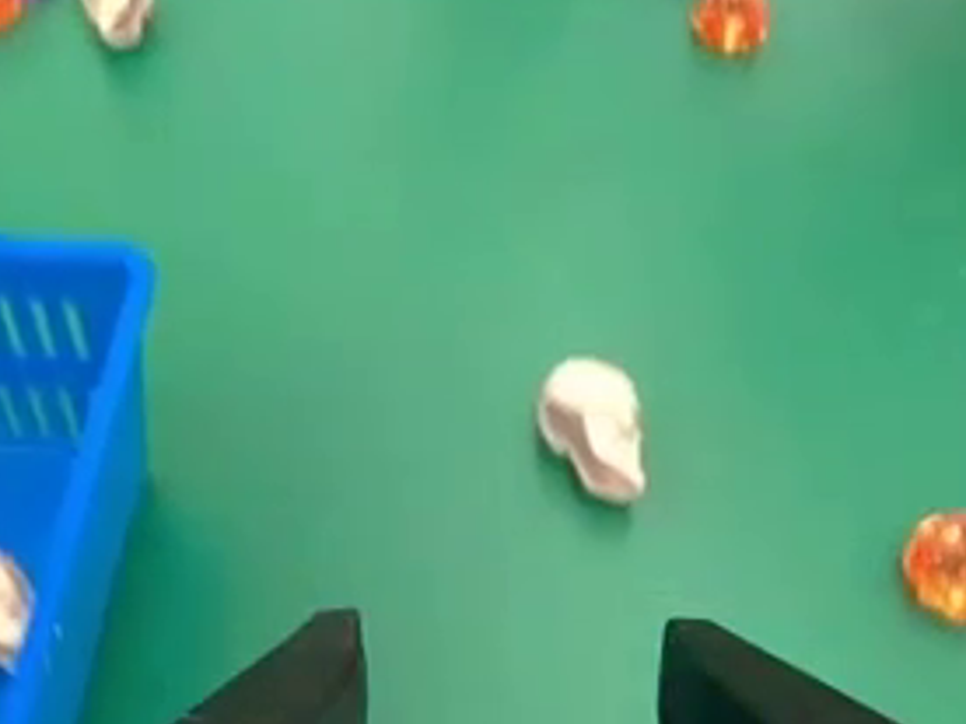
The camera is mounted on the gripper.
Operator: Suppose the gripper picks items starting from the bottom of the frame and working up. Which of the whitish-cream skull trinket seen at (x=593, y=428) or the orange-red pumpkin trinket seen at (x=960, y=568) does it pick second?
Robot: The whitish-cream skull trinket
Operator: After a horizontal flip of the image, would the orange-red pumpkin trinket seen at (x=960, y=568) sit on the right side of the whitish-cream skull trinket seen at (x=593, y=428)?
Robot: No
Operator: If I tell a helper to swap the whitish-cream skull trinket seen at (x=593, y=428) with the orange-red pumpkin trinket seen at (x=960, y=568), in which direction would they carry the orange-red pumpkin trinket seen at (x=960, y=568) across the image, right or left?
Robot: Left
